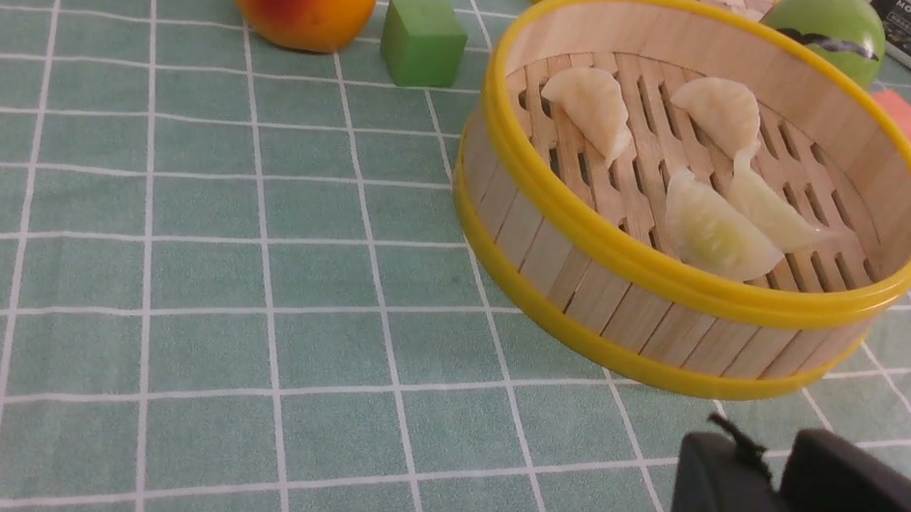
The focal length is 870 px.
> Before I go further, how long is the dumpling at <584, 89>?
Approximately 51 mm.
> width of the dumpling at <584, 89>?
Approximately 28 mm.
> If I'm looking through this camera, how far away is the dumpling at <584, 89>?
Approximately 436 mm.
